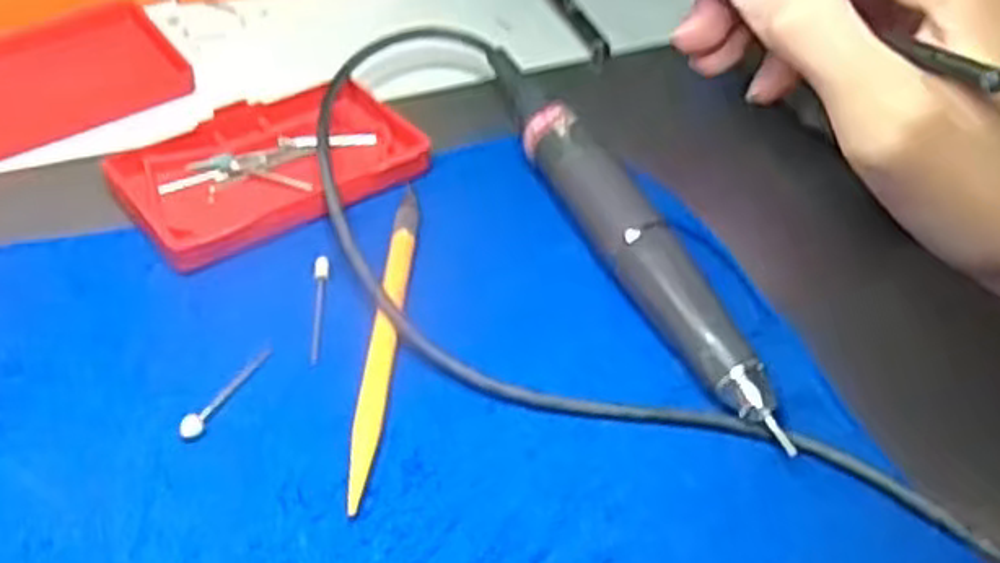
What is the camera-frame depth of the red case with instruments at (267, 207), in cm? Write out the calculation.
Edges: (135, 222), (396, 112)
Actual size parallel to the image plane ≈ 10.7 cm
Size in pixels = sqrt((396 - 135)^2 + (222 - 112)^2) = 283 px
Focal length ≈ 1070 px
Distance = focal length * actual size / size in pixels = 1070 * 10.7 / 283 = 40.5 cm
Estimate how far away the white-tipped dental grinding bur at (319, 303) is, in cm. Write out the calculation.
Edges: (322, 254), (317, 361)
Actual size parallel to the image plane ≈ 3.6 cm
Size in pixels = sqrt((322 - 317)^2 + (361 - 254)^2) = 107 px
Distance = focal length * actual size / size in pixels = 1070 * 3.6 / 107 = 36.0 cm
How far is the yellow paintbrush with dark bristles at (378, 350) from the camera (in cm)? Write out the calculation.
Edges: (412, 185), (351, 516)
Actual size parallel to the image plane ≈ 11.2 cm
Size in pixels = sqrt((412 - 351)^2 + (516 - 185)^2) = 337 px
Distance = focal length * actual size / size in pixels = 1070 * 11.2 / 337 = 35.6 cm
